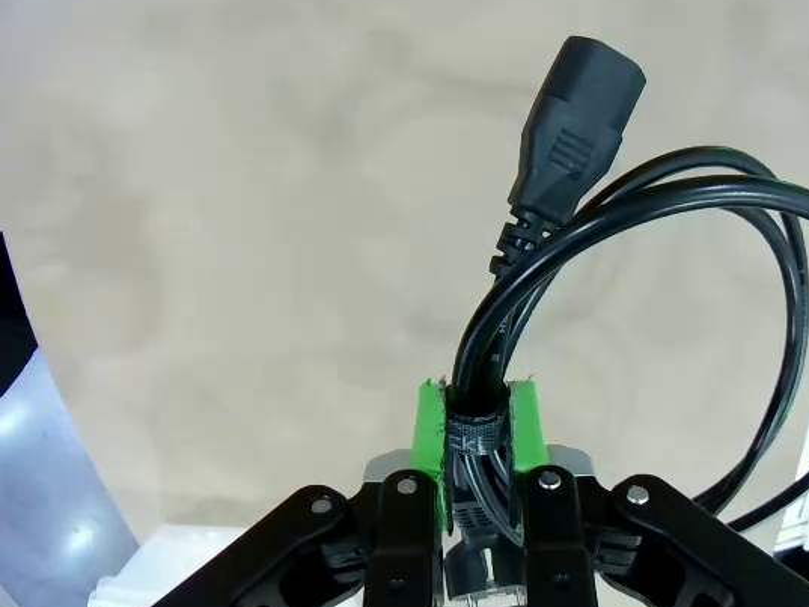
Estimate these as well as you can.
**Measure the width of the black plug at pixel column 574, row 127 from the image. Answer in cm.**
2 cm.

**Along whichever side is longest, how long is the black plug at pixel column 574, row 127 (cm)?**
5 cm.

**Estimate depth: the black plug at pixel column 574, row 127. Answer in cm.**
12 cm.

